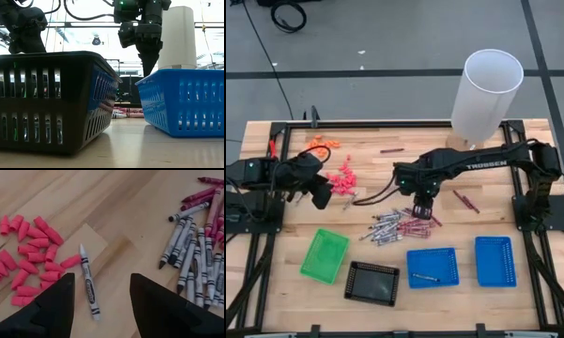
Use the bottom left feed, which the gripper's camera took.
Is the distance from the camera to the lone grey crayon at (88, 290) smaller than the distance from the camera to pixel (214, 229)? Yes.
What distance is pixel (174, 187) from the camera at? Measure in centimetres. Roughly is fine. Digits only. 36
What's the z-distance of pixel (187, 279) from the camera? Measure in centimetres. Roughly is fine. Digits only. 31
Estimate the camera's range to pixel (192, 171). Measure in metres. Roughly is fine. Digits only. 0.38
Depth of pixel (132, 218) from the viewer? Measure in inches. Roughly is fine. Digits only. 12
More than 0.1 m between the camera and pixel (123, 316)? Yes.
